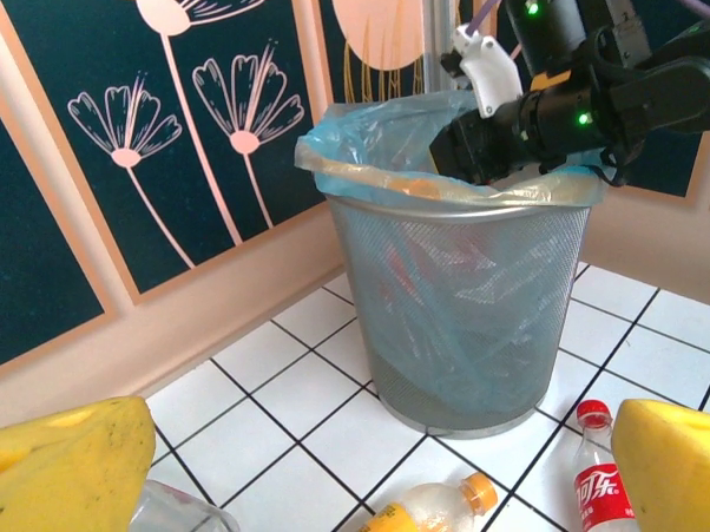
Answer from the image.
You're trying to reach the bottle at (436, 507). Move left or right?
Right
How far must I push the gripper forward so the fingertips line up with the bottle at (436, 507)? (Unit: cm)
Roughly 17.2 centimetres
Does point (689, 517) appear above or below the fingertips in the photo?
Below
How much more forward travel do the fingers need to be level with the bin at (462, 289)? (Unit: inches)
Roughly 9.8 inches
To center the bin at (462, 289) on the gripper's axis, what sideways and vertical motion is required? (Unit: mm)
66 millimetres right and 119 millimetres down
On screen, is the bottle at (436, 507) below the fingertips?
Yes
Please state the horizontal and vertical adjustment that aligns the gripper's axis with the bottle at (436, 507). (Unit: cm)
4.7 centimetres right and 27.5 centimetres down
